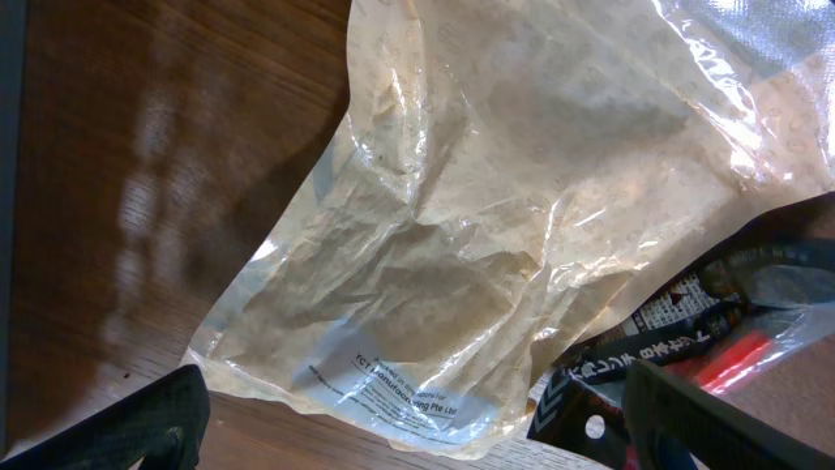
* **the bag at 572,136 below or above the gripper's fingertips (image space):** Above.
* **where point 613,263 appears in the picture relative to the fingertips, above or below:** Above.
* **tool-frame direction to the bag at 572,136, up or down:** Up.
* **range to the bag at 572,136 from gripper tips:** 10.4cm.
